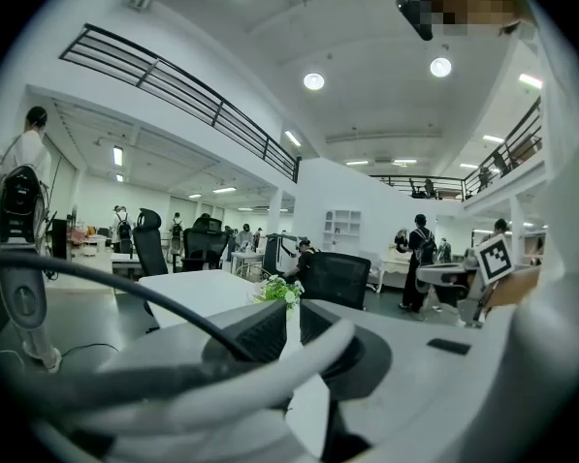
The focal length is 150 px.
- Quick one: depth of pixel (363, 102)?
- 3.80 metres.
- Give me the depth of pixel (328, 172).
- 4.08 metres.
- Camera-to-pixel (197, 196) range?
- 4.79 metres.
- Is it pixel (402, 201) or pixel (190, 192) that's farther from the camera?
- Pixel (190, 192).
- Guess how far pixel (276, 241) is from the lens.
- 3.27 metres.
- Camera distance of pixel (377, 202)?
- 3.35 metres.
